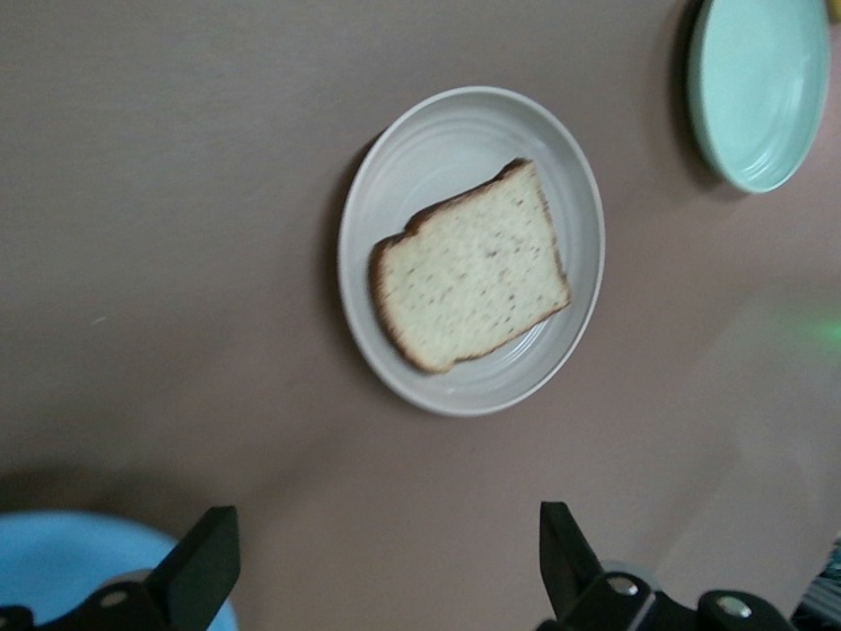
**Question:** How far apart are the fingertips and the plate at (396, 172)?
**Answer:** 19.7 centimeters

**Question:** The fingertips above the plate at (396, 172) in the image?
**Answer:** no

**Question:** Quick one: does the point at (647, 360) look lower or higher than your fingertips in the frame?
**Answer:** higher

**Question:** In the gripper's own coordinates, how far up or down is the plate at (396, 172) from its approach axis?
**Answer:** up by 13.6 centimeters

